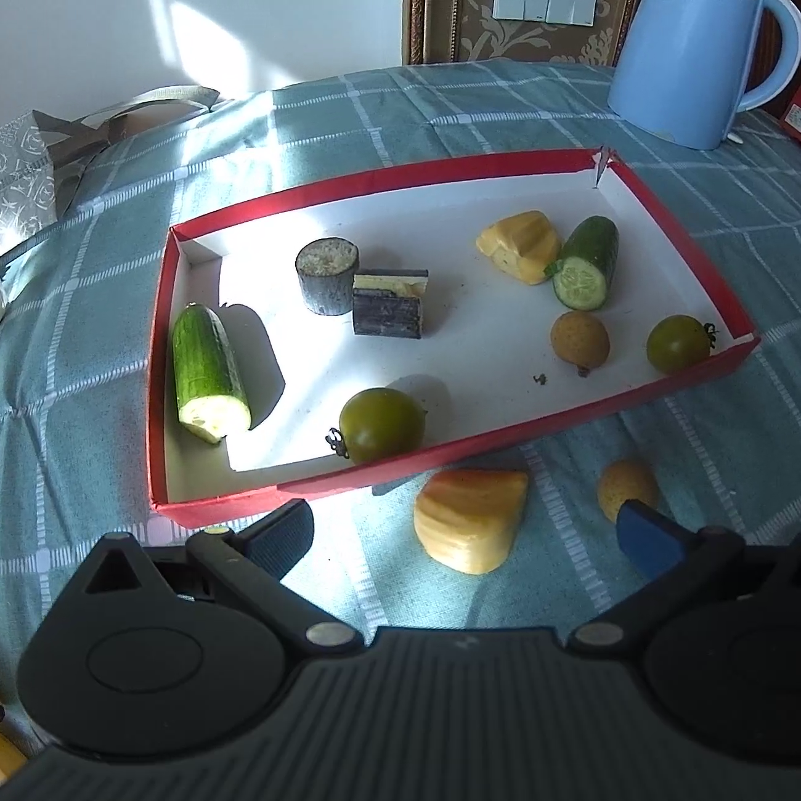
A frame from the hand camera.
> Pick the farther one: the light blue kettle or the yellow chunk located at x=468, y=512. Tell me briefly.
It would be the light blue kettle.
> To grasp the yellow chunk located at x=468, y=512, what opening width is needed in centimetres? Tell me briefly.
Around 4.1 cm, I'd say.
